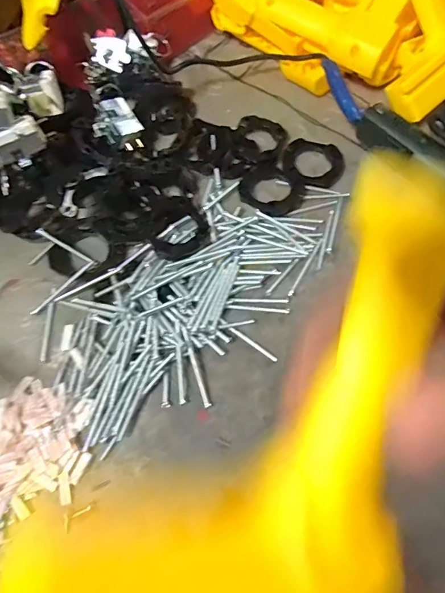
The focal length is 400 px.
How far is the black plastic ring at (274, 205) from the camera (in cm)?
37.5
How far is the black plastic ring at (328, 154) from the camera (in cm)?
39.5
